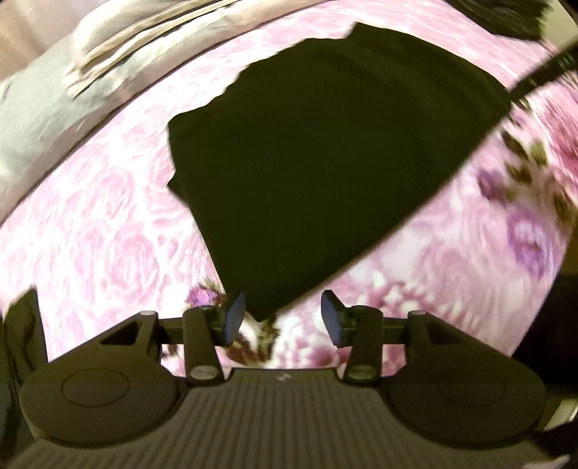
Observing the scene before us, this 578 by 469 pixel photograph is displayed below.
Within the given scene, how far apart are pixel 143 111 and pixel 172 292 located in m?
0.358

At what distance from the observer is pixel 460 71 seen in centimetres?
29.4

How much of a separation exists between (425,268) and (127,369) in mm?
259

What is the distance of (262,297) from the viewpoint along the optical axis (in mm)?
244

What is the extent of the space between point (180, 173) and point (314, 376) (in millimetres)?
318

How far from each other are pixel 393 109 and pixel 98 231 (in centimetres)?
45.3

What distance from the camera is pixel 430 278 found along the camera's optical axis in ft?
0.779

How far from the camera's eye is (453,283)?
0.232 m

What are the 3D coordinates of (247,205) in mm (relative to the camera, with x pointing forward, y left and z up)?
(278, 43, 32)

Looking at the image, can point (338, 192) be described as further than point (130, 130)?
No

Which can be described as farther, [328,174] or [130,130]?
[130,130]

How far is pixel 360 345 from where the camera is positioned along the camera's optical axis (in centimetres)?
7.5

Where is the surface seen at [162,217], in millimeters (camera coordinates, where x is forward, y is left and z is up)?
(317, 162, 24)

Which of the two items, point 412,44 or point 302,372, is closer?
point 302,372

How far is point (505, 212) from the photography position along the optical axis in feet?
0.816

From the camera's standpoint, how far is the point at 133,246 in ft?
1.012

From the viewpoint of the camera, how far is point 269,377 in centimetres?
6.1

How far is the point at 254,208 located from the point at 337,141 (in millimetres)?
121

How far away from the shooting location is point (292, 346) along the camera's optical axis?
23.2 centimetres

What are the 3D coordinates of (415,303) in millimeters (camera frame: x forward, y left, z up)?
(229, -121, -65)

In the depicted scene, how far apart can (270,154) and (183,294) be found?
0.186 metres

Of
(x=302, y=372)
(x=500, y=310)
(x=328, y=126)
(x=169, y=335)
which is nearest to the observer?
(x=302, y=372)

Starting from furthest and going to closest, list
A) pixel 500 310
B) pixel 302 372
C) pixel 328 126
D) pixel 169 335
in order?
pixel 328 126 → pixel 500 310 → pixel 169 335 → pixel 302 372
